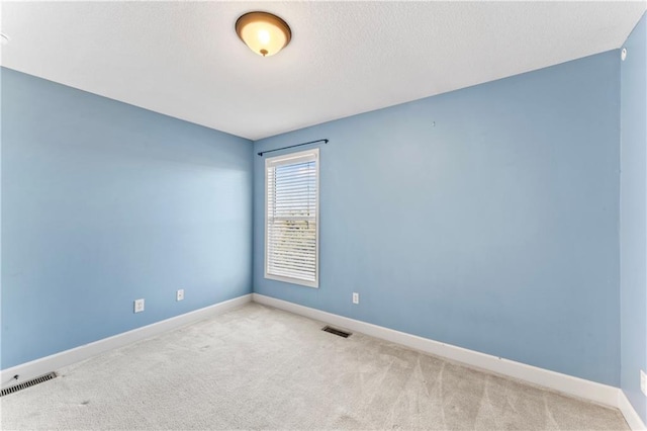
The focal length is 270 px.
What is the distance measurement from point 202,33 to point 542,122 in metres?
2.57

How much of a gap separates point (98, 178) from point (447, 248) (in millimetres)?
3408

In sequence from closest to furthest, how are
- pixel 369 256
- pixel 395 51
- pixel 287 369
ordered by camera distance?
1. pixel 395 51
2. pixel 287 369
3. pixel 369 256

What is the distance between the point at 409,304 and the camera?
2.78m

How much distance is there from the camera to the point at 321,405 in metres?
1.89

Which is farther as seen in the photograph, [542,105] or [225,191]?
[225,191]

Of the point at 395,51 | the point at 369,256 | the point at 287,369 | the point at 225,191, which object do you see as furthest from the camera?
the point at 225,191

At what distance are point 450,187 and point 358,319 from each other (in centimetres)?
174

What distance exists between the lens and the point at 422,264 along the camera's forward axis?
2715 mm

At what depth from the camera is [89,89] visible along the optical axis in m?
2.54

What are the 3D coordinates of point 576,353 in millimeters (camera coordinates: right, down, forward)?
(1864, 1016, 2018)

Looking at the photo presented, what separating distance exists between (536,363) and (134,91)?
4.18 meters

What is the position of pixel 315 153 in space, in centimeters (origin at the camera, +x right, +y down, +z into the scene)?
(-10, -80, 351)

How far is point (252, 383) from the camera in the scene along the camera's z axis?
2139mm

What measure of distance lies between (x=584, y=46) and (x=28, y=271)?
4.55 metres

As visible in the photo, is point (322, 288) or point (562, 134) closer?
point (562, 134)

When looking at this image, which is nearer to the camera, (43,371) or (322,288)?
(43,371)

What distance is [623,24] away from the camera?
1687 millimetres

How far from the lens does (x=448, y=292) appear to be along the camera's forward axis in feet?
8.40

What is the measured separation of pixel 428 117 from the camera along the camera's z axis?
8.87 ft

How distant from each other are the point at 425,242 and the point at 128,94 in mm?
3216

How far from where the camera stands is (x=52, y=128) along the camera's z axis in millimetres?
2383

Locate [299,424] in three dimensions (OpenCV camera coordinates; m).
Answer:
(-0.15, 1.31, 1.72)
